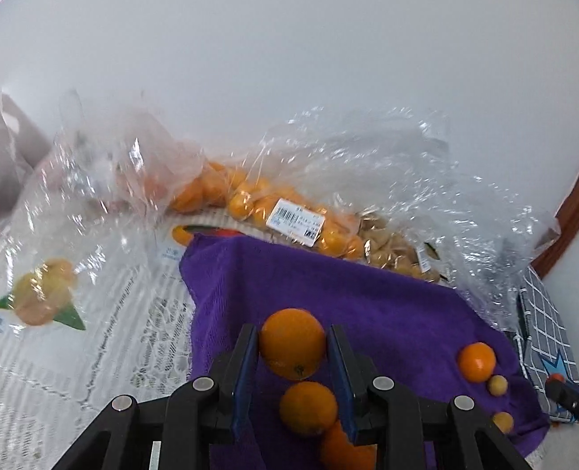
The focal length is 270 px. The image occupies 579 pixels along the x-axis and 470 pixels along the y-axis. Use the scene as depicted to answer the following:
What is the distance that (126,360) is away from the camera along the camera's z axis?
135mm

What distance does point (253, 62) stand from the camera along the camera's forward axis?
293mm

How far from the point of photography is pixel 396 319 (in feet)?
0.828

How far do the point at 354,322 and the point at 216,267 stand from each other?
130 millimetres

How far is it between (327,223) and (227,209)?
0.382 ft

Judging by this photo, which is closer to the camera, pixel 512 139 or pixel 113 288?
pixel 113 288

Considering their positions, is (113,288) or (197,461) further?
(113,288)

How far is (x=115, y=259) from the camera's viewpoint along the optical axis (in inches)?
7.71

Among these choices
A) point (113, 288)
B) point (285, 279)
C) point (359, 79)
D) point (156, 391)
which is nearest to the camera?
point (156, 391)

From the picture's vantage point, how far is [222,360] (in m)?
0.087

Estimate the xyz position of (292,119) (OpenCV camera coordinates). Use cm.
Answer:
(0.4, -14.5, 32.3)

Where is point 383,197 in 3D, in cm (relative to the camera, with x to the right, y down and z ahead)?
(12.4, -5.2, 34.6)

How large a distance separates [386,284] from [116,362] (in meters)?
0.242

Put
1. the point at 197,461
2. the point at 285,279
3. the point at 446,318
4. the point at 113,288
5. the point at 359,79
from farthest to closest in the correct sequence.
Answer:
the point at 359,79 > the point at 446,318 > the point at 285,279 > the point at 113,288 > the point at 197,461

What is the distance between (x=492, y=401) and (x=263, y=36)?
49.2 centimetres

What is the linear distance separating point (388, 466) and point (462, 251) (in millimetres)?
341

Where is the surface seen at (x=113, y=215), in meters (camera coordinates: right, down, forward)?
(-0.152, -0.021, 0.202)

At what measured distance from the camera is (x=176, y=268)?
217 mm

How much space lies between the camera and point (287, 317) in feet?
0.363

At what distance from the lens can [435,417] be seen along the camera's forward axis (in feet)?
0.192

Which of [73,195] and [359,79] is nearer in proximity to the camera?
[73,195]

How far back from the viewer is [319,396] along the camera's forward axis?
0.427ft

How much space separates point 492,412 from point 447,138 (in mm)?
378
